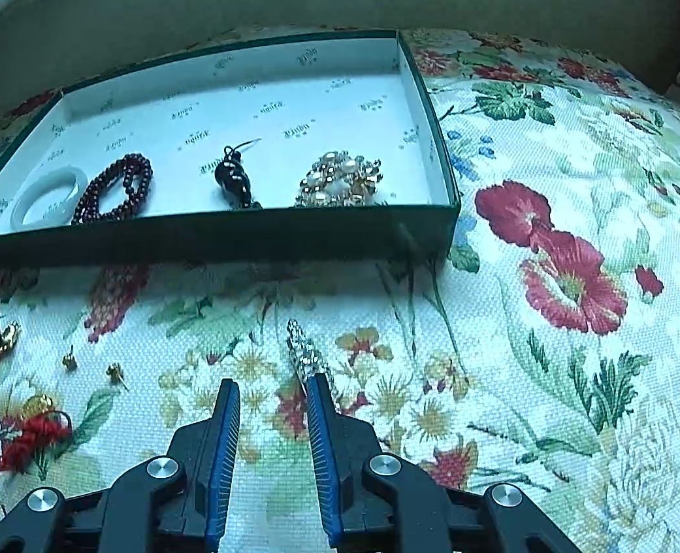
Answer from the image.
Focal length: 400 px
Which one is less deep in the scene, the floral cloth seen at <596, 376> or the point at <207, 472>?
point at <207, 472>
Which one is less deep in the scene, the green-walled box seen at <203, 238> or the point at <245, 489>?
point at <245, 489>
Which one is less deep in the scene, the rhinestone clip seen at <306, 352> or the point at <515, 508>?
point at <515, 508>
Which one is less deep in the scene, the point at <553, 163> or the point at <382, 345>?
point at <382, 345>
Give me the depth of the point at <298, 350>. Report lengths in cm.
16.0
